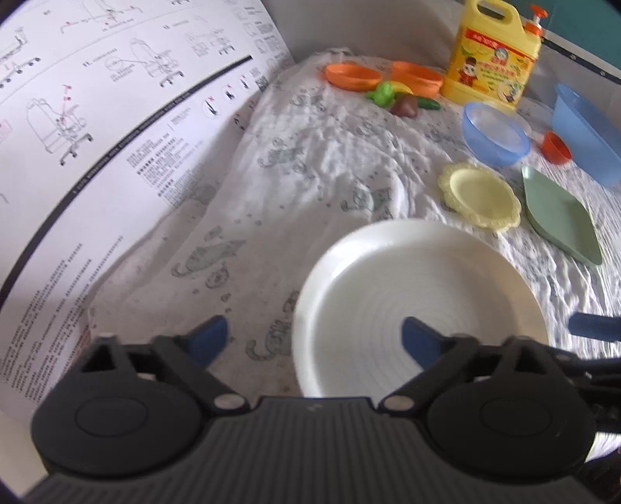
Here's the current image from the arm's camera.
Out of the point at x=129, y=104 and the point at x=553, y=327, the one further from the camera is the point at x=129, y=104.
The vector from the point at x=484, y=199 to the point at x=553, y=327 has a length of fifteen centimetres.
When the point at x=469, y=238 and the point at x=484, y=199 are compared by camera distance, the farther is the point at x=484, y=199.
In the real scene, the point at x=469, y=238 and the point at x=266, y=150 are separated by twenty-two centimetres, point to point.
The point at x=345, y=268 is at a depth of nineteen centimetres.
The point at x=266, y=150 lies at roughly twenty-nine centimetres from the camera.
